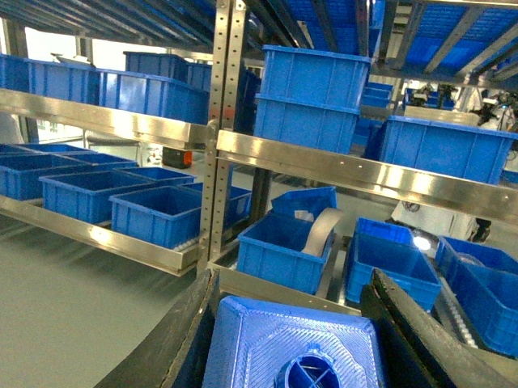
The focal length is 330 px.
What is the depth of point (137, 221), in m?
1.52
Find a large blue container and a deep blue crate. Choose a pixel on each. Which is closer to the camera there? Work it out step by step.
Large blue container: pixel (447, 149), depth ≈ 99.9 cm
Deep blue crate: pixel (267, 343), depth ≈ 7.1 cm
Compare the depths: 7.1 < 99.9
Answer: deep blue crate
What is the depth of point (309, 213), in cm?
179.2
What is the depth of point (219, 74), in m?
1.29
